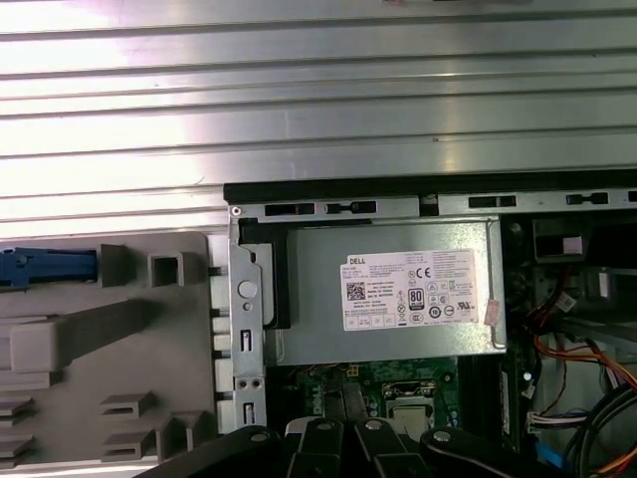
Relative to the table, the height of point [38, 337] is 6 in.
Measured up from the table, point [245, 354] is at 7 in.
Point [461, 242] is 6 in above the table.
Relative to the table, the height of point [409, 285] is 6 in.
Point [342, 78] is 0 in above the table.
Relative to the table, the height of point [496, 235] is 6 in.
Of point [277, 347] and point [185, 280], point [185, 280] is lower.
